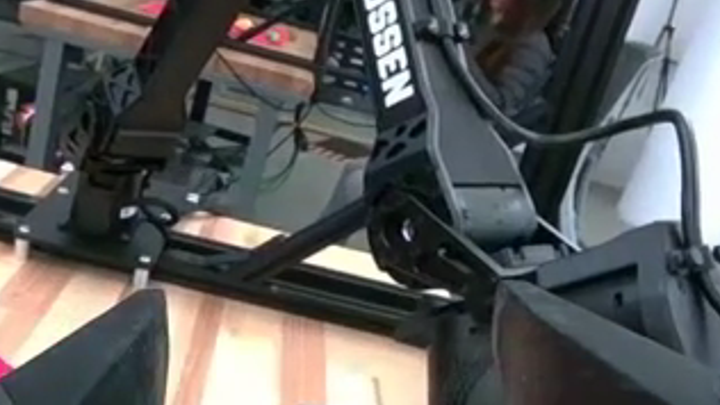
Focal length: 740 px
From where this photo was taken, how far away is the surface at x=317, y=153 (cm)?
345.2 cm
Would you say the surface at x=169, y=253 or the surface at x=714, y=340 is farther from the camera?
the surface at x=169, y=253
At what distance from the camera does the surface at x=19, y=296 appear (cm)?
55.0 cm
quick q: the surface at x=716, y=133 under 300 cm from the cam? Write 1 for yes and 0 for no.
0
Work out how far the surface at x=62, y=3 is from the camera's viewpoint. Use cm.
187.7 cm
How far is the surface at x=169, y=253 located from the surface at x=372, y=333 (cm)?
19.7 cm
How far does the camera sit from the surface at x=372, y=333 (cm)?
67.6 cm
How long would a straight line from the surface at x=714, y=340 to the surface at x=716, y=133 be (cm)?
424.7 cm
